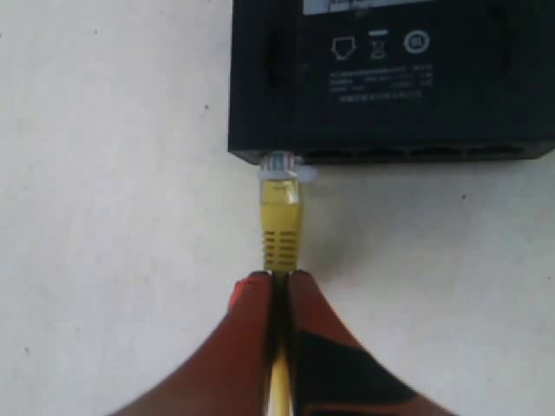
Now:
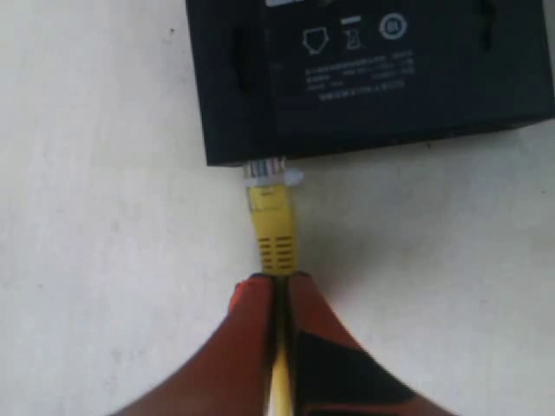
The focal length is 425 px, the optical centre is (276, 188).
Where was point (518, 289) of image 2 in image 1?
[531, 366]
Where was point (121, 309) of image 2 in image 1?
[151, 350]
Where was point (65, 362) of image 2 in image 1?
[97, 395]
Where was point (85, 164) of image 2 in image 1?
[127, 212]
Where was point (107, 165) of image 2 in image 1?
[147, 214]
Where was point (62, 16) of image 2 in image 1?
[115, 78]
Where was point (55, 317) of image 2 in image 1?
[90, 351]
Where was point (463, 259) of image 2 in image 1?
[478, 332]
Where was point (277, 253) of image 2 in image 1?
moved
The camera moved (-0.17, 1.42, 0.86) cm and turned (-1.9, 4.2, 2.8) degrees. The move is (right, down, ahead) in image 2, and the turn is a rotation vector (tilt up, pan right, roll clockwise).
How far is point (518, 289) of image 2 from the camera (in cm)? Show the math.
Same point in image 1: (531, 366)
Lens distortion: small
Without the rotation = (531, 366) rotated by (1.9, -4.2, -2.8) degrees = (495, 332)
Shift in y = 332 - 289 = 43 px
Pixels from centre = 332 - 188 = 144 px
Depth = (focal length × move down - pixels from centre × move ahead) / shift = (425 × 1.42 - 144 × 0.86) / 43 = (603.5 - 123.84) / 43 = 479.66 / 43 = 11.2 cm
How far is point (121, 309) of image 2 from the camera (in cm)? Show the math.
Same point in image 1: (151, 350)
Lens distortion: small
Without the rotation = (151, 350) rotated by (1.9, -4.2, -2.8) degrees = (126, 344)
Shift in y = 344 - 309 = 35 px
Pixels from centre = 344 - 188 = 156 px
Depth = (focal length × move down - pixels from centre × move ahead) / shift = (425 × 1.42 - 156 × 0.86) / 35 = (603.5 - 134.16) / 35 = 469.34 / 35 = 13.4 cm
